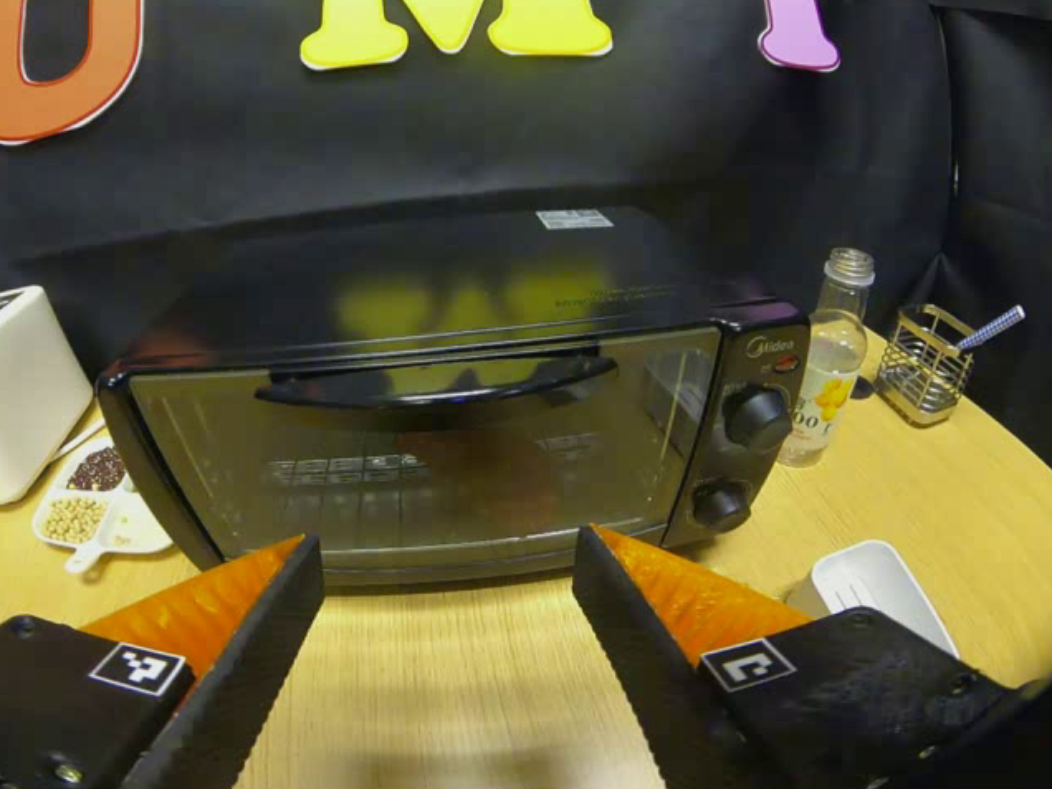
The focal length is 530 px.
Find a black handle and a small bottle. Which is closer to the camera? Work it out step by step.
Black handle: pixel (558, 382), depth: about 18.1 cm
Small bottle: pixel (836, 349), depth: about 28.5 cm
Comparison: 18.1 < 28.5
Answer: black handle
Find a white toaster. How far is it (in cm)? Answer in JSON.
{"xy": [5, 416], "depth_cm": 31.3}
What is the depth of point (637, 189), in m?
0.525
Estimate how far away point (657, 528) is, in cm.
25.4
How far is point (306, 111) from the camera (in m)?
0.454
